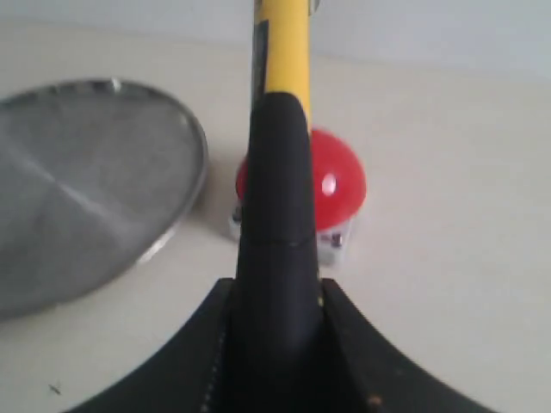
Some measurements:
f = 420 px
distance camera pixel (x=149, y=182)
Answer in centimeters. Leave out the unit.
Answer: 35.8
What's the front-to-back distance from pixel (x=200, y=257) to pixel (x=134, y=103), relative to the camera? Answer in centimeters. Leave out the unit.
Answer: 10.6
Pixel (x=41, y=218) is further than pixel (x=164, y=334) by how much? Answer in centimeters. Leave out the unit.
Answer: 6.8
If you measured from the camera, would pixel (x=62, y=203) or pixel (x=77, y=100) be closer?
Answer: pixel (x=62, y=203)
